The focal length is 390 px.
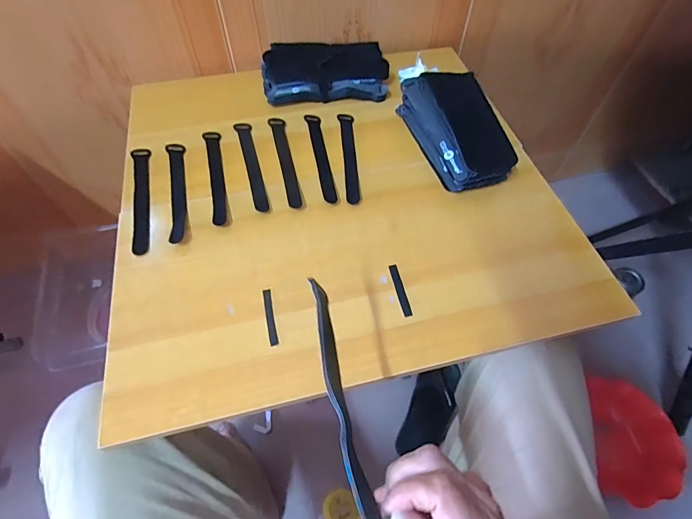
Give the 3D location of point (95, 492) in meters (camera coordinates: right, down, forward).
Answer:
(-0.231, 0.215, 0.361)

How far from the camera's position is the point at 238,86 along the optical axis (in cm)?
69.8

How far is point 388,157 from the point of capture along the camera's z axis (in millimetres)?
592

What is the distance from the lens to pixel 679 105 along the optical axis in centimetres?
101.1

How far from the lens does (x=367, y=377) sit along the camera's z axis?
0.406 meters

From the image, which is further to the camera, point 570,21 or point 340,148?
point 570,21

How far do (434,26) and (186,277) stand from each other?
0.640m

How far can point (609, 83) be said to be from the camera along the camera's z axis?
90.1 centimetres

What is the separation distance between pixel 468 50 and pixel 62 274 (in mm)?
1013

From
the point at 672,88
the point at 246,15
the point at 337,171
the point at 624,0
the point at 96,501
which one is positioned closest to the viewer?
the point at 96,501

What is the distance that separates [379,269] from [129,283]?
299 mm

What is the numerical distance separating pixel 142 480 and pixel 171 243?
0.853 feet

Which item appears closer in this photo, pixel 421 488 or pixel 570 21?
pixel 421 488

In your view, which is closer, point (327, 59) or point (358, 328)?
point (358, 328)

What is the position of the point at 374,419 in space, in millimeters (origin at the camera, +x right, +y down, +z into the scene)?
(65, 360, 874)

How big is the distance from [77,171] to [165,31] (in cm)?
37.0

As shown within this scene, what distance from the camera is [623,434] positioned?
0.827m

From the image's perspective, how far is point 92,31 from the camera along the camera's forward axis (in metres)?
0.633

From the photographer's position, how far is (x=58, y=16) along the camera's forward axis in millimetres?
609

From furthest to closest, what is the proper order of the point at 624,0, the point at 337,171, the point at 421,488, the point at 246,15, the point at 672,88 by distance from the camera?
1. the point at 672,88
2. the point at 624,0
3. the point at 246,15
4. the point at 337,171
5. the point at 421,488

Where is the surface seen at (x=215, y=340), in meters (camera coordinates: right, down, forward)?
(-0.144, 0.089, 0.430)

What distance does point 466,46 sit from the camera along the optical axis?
30.59 inches

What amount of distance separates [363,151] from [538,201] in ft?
0.864
